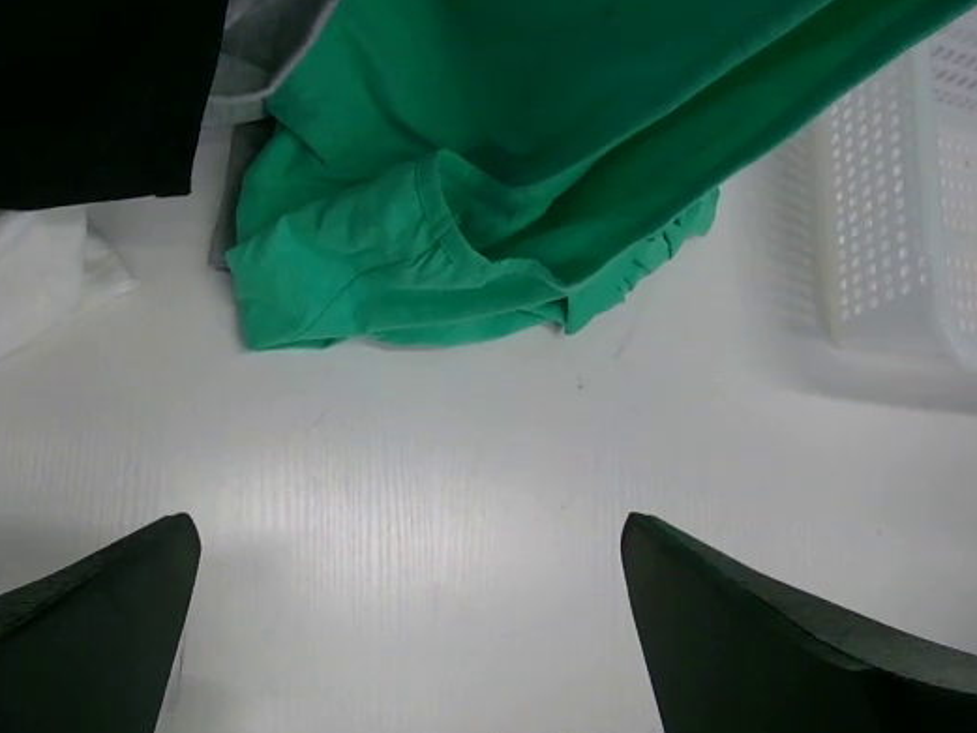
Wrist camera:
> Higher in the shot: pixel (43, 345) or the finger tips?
Pixel (43, 345)
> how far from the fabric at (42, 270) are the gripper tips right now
~25.9 centimeters
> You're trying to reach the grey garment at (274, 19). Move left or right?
Left
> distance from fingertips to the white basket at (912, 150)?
~42.4 centimeters
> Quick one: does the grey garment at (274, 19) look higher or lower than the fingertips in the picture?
Higher
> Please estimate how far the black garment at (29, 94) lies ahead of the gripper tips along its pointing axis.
~17.0 centimeters
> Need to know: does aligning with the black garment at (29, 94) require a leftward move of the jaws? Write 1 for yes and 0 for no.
1
